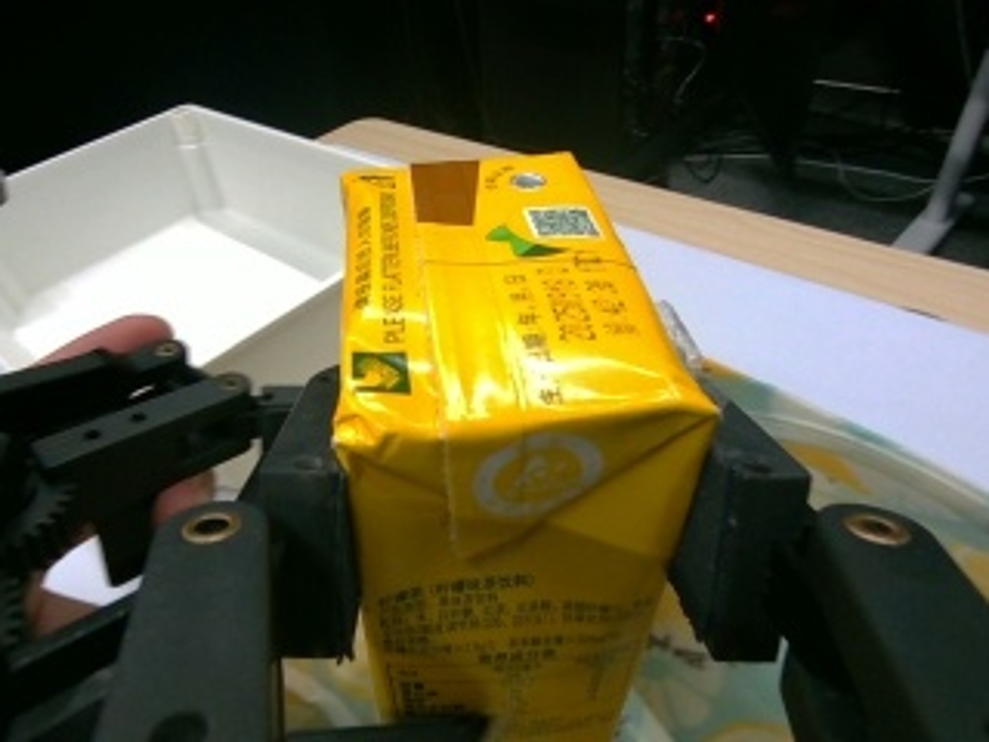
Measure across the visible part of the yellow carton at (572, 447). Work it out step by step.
Actual span ≈ 4.1 cm
Edge pixels: (337, 439), (702, 452)
Span in pixels = √((702 − 337)² + (452 − 439)²) = 365 px
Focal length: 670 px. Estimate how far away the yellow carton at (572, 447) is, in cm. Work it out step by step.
Depth = focal length × actual span / span in pixels = 670 × 4.1 / 365 = 7.5 cm
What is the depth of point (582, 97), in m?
1.567
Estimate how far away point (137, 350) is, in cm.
15.6
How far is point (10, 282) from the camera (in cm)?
44.6
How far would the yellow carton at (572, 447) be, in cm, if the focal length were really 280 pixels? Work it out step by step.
Depth = focal length × actual span / span in pixels = 280 × 4.1 / 365 = 3.1 cm
